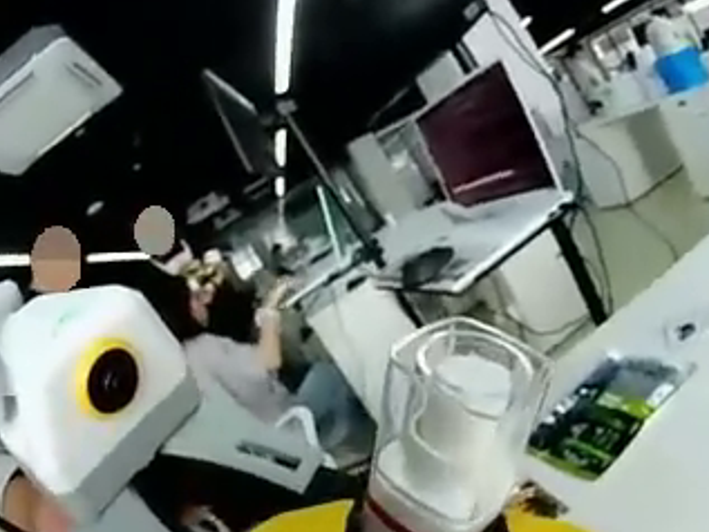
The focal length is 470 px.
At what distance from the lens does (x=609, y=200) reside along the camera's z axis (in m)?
3.449

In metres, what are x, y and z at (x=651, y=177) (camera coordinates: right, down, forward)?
(2.388, -0.765, 3.266)

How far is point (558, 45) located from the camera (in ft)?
16.701

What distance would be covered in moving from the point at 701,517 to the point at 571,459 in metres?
0.140

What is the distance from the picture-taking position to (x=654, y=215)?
282.0 centimetres

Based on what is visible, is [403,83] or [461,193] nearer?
[403,83]

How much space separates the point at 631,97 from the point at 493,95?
2.829m

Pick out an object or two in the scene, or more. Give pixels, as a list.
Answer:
- bottle [439, 461]

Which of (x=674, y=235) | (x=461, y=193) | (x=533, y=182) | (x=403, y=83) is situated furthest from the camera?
(x=674, y=235)

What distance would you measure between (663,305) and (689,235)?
2.341 m

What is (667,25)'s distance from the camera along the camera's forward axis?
361.2 cm

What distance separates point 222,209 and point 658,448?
5.259m

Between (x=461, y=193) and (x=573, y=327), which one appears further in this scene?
(x=573, y=327)

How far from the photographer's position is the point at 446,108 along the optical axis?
826 millimetres

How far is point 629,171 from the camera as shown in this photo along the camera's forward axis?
10.667ft

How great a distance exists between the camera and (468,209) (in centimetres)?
90.9

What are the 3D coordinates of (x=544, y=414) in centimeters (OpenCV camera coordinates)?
(18.7, 14.8, 42.8)

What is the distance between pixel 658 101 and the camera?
2420 mm
